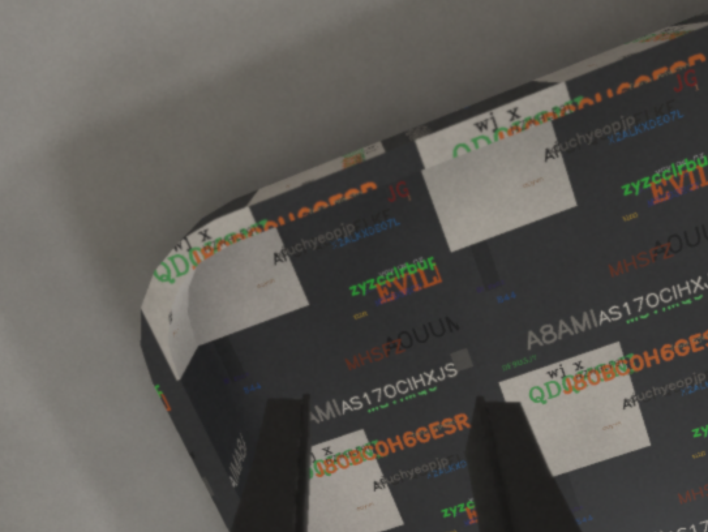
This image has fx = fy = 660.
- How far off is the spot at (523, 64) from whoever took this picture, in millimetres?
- 154 millimeters
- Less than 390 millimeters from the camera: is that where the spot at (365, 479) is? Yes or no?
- yes
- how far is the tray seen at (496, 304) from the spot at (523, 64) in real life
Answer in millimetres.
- 58 millimeters
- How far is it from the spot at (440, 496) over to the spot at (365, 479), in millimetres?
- 21 millimeters
